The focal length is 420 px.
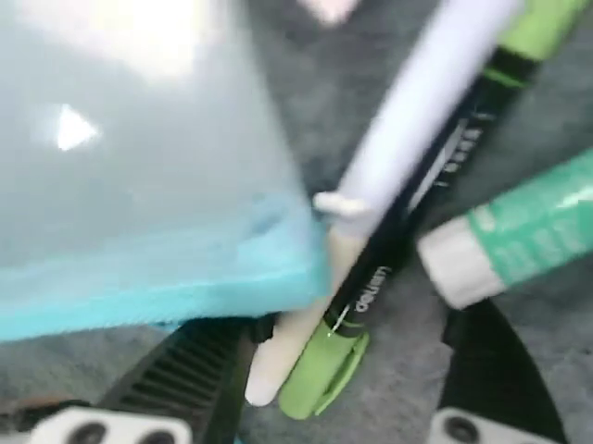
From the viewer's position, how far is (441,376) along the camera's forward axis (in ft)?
0.42

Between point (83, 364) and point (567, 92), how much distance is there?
6.31 inches

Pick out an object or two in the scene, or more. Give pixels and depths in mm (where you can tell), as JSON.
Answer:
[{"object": "green-capped pen", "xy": [366, 288], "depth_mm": 113}, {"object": "white pen", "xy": [417, 120], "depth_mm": 88}, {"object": "green glue stick", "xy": [519, 231]}]

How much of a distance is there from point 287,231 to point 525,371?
0.202ft

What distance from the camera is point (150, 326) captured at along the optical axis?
130 mm

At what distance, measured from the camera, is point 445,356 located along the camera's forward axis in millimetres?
125

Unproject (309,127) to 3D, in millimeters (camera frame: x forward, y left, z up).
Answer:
(92, -1, 21)

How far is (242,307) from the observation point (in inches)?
4.29

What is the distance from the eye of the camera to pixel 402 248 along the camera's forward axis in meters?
0.10

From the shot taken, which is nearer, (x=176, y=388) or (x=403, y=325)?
(x=176, y=388)

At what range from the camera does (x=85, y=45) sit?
87mm

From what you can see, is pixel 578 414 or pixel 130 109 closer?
pixel 130 109

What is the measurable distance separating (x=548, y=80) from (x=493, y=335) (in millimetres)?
58

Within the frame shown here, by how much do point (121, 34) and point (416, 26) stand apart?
0.06m

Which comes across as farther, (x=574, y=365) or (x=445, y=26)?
(x=574, y=365)

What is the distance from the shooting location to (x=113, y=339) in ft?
0.44

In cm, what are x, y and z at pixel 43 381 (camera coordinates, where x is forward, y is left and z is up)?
(15.2, 9.5, -5.8)

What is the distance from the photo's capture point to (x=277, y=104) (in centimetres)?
9.0
